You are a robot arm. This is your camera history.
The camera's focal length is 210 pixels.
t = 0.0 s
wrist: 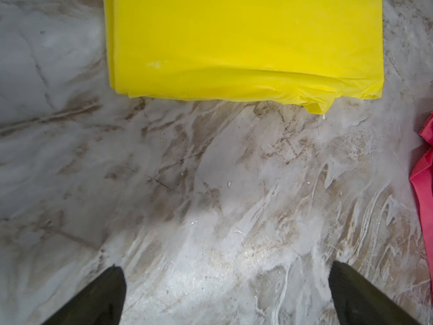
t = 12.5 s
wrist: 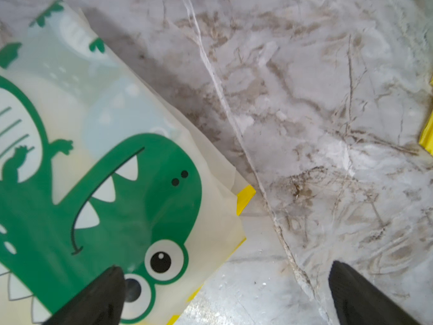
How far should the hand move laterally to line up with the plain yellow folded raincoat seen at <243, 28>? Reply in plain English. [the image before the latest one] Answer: 1.0cm right to line up with the plain yellow folded raincoat seen at <243, 28>.
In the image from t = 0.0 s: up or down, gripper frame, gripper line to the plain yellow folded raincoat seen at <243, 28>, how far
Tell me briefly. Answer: Should be 9.3cm up.
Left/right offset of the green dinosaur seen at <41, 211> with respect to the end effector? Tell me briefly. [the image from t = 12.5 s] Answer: For the green dinosaur seen at <41, 211>: 11.5cm left.
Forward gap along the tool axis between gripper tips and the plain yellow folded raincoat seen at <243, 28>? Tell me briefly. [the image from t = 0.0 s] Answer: 10.9cm.
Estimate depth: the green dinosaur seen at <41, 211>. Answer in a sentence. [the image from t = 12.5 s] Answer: The depth is 13.1cm.
